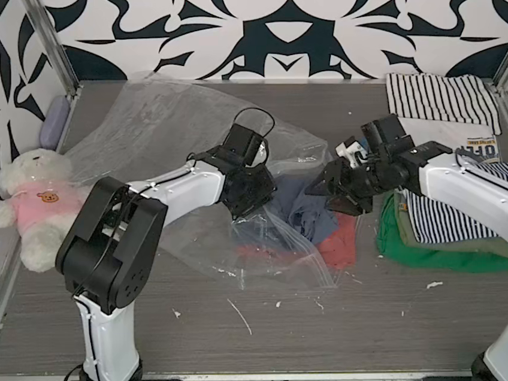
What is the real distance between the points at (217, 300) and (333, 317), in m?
0.220
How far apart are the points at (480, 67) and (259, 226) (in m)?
0.783
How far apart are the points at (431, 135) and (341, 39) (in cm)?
33.0
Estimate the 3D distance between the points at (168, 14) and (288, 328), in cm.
75.9
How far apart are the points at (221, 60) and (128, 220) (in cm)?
73.0
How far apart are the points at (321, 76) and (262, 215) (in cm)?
50.8
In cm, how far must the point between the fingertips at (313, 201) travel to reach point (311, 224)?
4.4
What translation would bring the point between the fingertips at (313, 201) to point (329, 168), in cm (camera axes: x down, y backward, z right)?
-6.9, 5.0, 2.5
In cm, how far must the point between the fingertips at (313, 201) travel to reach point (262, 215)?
10.5
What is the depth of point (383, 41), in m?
1.173
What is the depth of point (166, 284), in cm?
88.1
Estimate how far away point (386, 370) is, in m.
0.782
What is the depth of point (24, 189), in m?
0.908
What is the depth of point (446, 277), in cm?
88.9
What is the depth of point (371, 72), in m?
1.248
